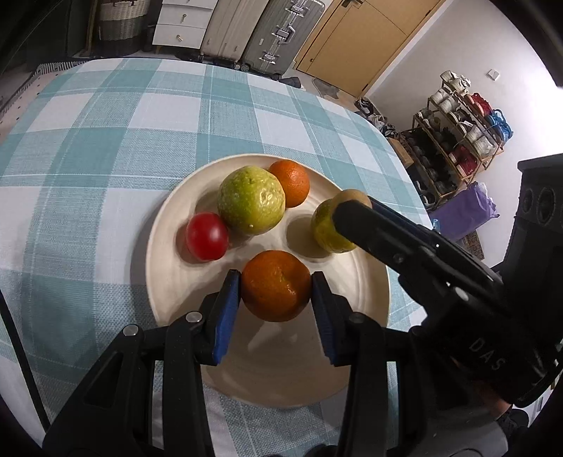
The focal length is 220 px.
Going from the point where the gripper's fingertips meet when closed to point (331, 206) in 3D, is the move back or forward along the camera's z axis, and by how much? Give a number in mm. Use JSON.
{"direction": "forward", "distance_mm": 33}

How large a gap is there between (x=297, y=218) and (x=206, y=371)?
0.470 feet

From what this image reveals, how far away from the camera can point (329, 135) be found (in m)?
0.316

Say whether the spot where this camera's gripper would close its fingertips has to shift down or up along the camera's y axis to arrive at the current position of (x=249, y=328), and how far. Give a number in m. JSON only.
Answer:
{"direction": "down", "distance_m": 0.038}

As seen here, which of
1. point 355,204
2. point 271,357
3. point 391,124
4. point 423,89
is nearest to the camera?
point 355,204

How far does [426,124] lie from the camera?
4.074 ft

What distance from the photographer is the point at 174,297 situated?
0.115 meters

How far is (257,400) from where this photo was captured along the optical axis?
0.299 feet

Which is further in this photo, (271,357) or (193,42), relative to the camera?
(193,42)

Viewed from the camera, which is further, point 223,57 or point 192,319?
point 223,57

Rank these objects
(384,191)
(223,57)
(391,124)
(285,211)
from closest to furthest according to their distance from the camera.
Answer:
(285,211)
(384,191)
(223,57)
(391,124)

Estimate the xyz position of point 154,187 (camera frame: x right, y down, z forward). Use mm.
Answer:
(-97, -26, 153)

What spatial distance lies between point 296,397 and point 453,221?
1578 mm

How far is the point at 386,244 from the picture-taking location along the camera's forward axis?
0.089m

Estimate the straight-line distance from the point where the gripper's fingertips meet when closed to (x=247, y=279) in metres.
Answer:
0.027

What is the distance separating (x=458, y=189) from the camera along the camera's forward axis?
3.763 ft

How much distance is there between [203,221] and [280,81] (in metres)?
1.573

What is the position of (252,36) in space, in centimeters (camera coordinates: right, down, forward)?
(-15.7, -122.2, 104.6)

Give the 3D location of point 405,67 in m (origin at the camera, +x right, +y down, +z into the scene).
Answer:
(1.394, -1.647, 1.583)

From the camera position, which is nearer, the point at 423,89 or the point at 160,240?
the point at 160,240

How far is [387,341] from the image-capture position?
6.5 cm

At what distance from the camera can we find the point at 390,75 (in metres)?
1.773

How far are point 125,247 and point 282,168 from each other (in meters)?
0.132

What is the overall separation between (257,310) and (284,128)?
235 millimetres

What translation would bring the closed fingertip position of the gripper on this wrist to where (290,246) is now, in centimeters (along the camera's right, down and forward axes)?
(1.2, -1.3, 4.8)

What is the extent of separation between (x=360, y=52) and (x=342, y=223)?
2.419 metres

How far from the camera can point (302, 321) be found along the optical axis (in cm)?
15.2
